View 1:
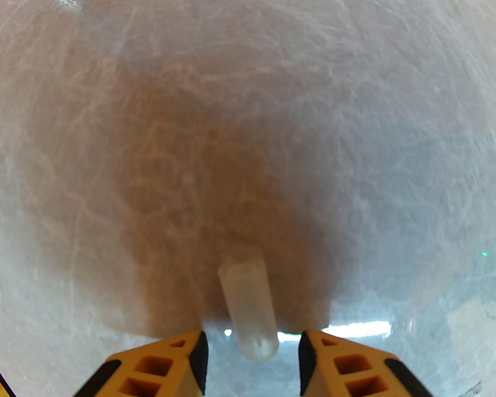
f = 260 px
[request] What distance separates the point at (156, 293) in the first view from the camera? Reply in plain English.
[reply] Looks like 91 millimeters.
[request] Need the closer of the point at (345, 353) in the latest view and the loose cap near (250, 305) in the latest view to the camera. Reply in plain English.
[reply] The nearer one is the point at (345, 353) in the latest view.
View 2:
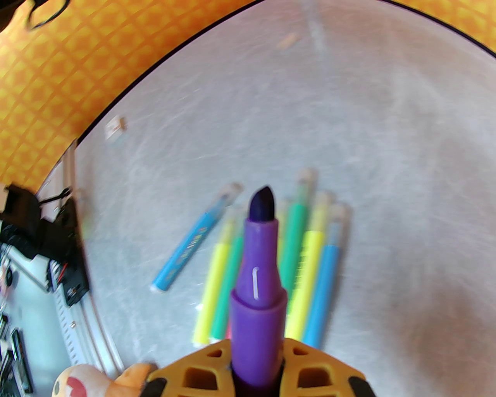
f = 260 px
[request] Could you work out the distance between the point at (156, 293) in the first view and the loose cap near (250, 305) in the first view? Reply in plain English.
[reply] About 36 millimeters, straight-line.
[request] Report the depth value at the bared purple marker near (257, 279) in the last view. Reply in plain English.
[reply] 56 millimeters, roughly.
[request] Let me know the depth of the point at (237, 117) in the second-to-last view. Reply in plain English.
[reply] About 80 millimeters.
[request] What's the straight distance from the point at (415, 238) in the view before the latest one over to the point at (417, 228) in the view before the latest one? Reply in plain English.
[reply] Somewhere around 4 millimeters.
